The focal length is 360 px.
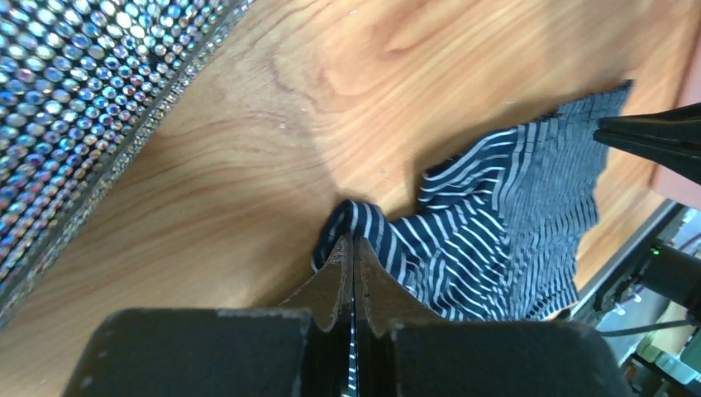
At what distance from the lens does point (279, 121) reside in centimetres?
12.0

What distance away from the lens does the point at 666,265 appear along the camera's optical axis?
44.4 centimetres

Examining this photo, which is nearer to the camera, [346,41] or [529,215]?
[346,41]

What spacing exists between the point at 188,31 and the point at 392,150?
10.1 centimetres

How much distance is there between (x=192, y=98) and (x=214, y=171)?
0.078 feet

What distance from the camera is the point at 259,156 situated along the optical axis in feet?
0.398

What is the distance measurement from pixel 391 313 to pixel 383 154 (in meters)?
0.089

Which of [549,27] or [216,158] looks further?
[549,27]

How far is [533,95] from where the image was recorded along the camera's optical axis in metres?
0.195

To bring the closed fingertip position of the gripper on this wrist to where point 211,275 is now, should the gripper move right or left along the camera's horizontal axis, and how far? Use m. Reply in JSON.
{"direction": "left", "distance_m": 0.052}

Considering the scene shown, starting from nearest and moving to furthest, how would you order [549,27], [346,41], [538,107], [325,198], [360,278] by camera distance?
[360,278], [346,41], [325,198], [549,27], [538,107]

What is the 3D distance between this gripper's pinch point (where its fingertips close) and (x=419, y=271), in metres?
0.055

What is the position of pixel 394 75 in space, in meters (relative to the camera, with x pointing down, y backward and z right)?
(-0.049, -0.139, 0.015)

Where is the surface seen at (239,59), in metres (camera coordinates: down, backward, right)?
(-0.042, -0.105, -0.035)

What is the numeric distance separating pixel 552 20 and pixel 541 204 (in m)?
0.118

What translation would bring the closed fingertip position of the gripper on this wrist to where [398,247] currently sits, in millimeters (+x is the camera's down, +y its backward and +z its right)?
(4, -16, 21)

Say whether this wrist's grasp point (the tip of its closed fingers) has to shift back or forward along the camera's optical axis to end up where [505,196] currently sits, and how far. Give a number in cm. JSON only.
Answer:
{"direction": "forward", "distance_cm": 6.0}

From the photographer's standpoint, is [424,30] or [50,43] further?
[424,30]

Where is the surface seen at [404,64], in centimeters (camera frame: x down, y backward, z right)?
(-5.4, -13.9, 1.9)

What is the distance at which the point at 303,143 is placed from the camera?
12.9 centimetres

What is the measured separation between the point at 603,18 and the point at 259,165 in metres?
0.212

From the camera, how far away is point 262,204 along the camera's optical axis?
13.0 centimetres

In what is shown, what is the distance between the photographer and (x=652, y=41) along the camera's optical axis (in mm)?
248

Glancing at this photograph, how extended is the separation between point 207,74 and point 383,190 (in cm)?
8.7

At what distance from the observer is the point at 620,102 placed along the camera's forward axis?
9.42 inches

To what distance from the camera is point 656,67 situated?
0.269m

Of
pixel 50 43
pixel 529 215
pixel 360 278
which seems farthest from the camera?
pixel 529 215
